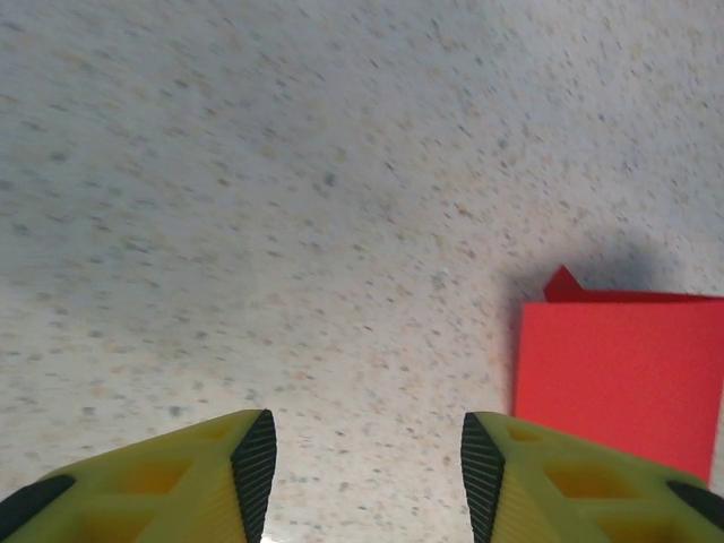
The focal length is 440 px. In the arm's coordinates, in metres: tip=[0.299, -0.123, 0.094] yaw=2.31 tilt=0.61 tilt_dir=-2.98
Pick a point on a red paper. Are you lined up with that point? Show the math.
Red paper: pixel (622, 368)
Where the gripper would land if lowered straight down: (292, 363)
Gap right in the picture ≈ 0.137 m
Gap up in the picture ≈ -0.004 m
Picture right, in the arm's axes = (cos(yaw), sin(yaw)) = (cos(2.31), sin(2.31)) = (-0.674, 0.739)
Picture up, in the arm's axes = (-sin(yaw), cos(yaw)) = (-0.739, -0.674)
Move = gap right × picture right + gap up × picture up = 0.137 × (-0.674, 0.739) + (-0.004) × (-0.739, -0.674) = (-0.089, 0.104) m
New position = tip + move = (0.299, -0.123) + (-0.089, 0.104) = (0.210, -0.019) m
Distance to move = √((-0.089)² + 0.104²) = 0.137 m
Lined up (within 0.02 m)? 0.137 ≥ 0.02, so no
